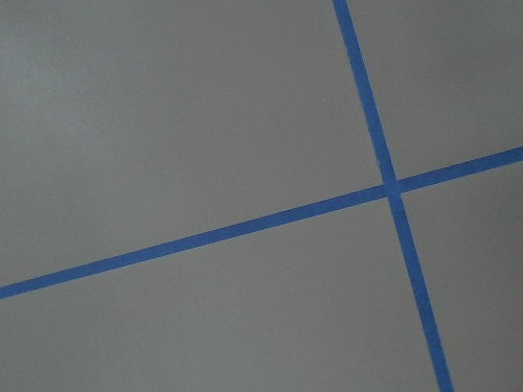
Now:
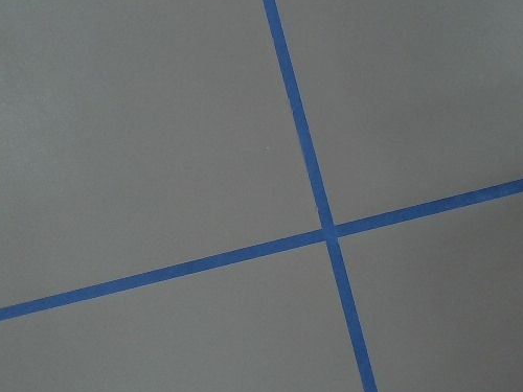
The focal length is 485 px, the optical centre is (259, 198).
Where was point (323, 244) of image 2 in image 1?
[385, 200]
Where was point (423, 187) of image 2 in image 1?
[494, 137]
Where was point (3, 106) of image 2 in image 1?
[50, 67]
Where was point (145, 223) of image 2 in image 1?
[198, 183]
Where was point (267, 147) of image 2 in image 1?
[323, 100]
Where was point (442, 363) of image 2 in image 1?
[515, 323]
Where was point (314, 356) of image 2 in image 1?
[376, 317]
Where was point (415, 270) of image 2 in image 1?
[486, 225]
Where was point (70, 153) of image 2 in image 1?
[119, 113]
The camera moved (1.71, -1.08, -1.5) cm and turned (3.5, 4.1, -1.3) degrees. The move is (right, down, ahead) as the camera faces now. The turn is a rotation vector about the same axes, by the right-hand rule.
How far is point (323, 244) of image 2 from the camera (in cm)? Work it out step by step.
Match in image 1: (385, 200)
Lens distortion: small
Without the rotation = (385, 200) rotated by (-3.5, -4.1, 1.3) degrees = (348, 232)
Shift in x = 348 - 323 = 25 px
Pixels from centre = 348 - 259 = 89 px
Depth = (focal length * move right - pixels from centre * move ahead) / shift = (485 * 1.71 - 89 * (-1.5)) / 25 = (829.35 - (-133.5)) / 25 = 962.85 / 25 = 38.5 cm
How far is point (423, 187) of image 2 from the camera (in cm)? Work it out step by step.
Match in image 1: (494, 137)
Lens distortion: small
Without the rotation = (494, 137) rotated by (-3.5, -4.1, 1.3) degrees = (452, 173)
Shift in x = 452 - 423 = 29 px
Pixels from centre = 452 - 259 = 193 px
Depth = (focal length * move right - pixels from centre * move ahead) / shift = (485 * 1.71 - 193 * (-1.5)) / 29 = (829.35 - (-289.5)) / 29 = 1118.85 / 29 = 38.6 cm
